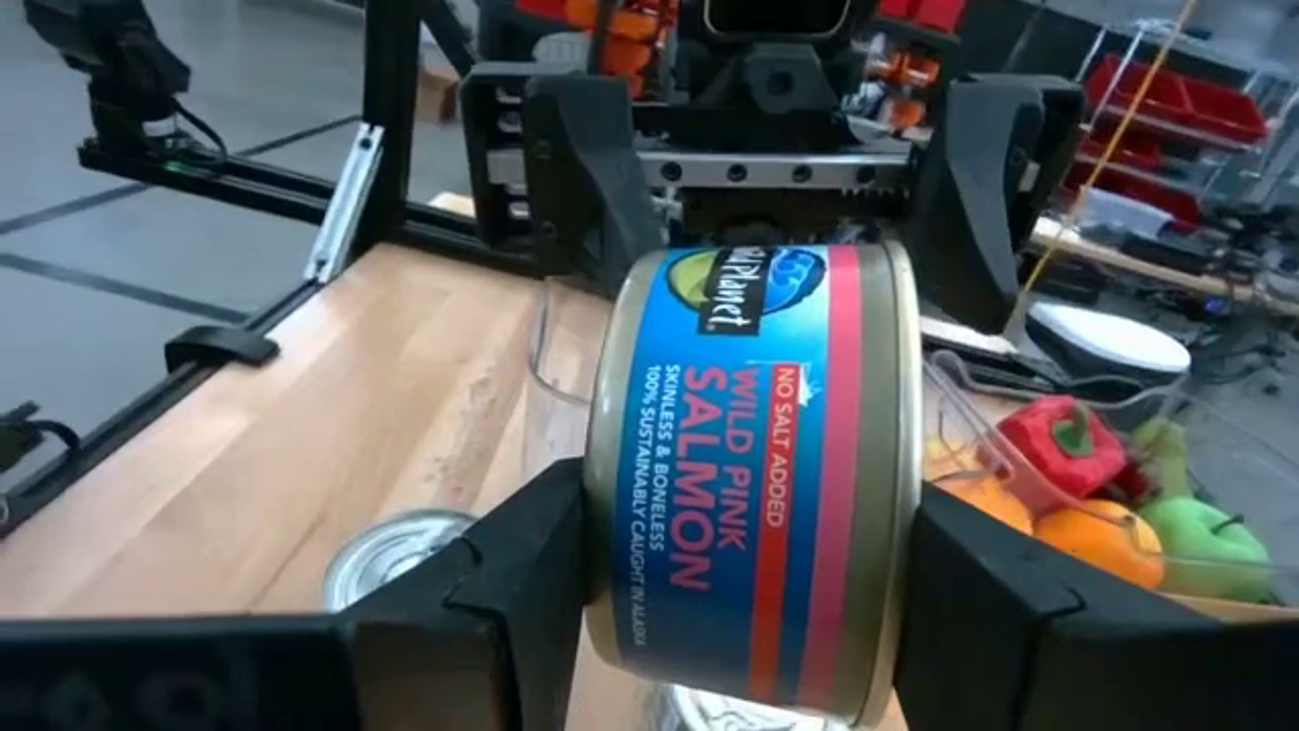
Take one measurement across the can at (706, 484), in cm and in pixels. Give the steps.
Actual size: about 4.4 cm
Opposite edges: (587, 484), (918, 484)
Size in the image = 918 - 587 = 331 px
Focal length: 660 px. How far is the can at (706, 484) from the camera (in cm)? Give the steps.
Depth = focal length * actual size / size in the image = 660 * 4.4 / 331 = 8.8 cm
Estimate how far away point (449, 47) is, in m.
0.556
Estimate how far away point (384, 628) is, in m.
0.040
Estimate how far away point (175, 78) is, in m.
0.599
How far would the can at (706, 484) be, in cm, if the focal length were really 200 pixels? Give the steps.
Depth = focal length * actual size / size in the image = 200 * 4.4 / 331 = 2.7 cm
